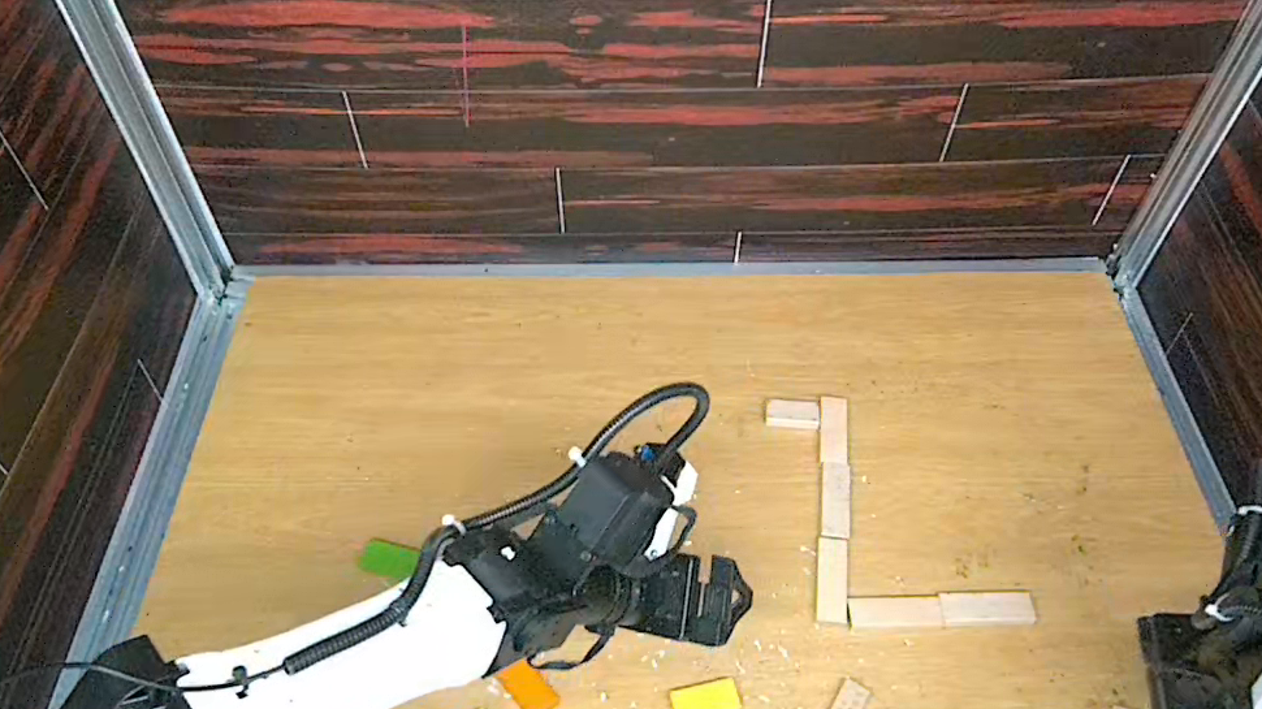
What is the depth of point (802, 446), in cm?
104.5
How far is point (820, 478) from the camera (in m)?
1.01
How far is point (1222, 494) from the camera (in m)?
1.07
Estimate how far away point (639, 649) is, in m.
0.91
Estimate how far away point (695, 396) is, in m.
0.67
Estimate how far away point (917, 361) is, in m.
1.13
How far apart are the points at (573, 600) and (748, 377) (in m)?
0.54
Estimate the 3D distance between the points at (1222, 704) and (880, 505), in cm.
38.7
